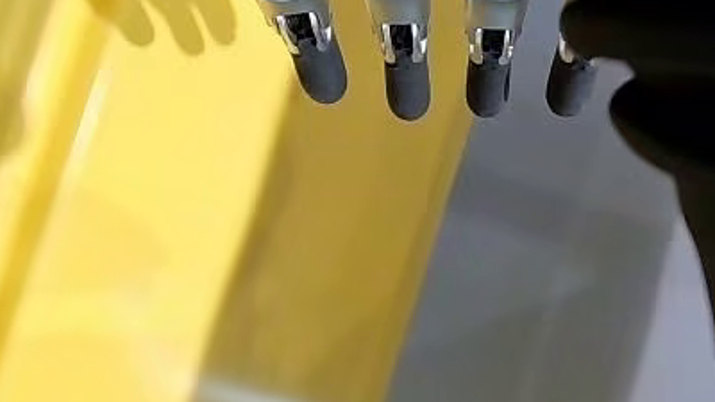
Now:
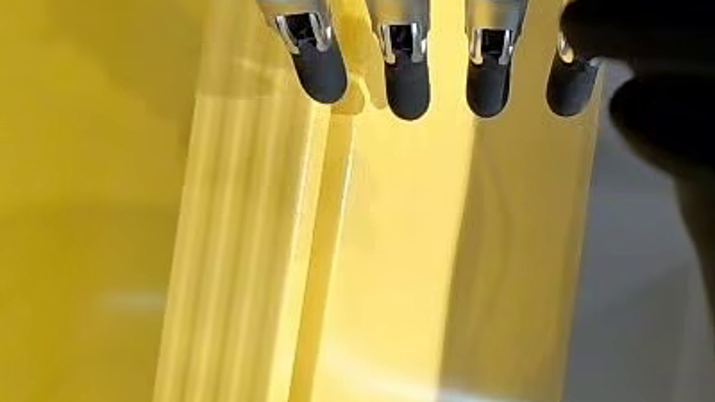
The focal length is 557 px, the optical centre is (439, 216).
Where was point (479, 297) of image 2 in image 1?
[274, 283]
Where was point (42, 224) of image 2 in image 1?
out of view
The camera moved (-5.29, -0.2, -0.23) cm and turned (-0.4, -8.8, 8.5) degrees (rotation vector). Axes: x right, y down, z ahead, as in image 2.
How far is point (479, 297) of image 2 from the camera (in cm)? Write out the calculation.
Match in image 1: (274, 283)
Lens distortion: small
Without the rotation = (274, 283) rotated by (0.4, 8.8, -8.5) degrees = (374, 294)
Disparity in x = 374 − 479 = -105 px
Pixels from centre = 374 − 439 = -65 px
Depth = (focal length × move right − pixels from centre × move ahead) / disparity = (557 × (-5.29) − (-65) × (-0.23)) / (-105) = (-2946.53 − 14.95) / (-105) = -2961.48 / (-105) = 28.2 cm
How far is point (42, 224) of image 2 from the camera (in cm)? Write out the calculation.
Match in image 1: out of view, so can't triangulate
Depth ≈ 30.4 cm
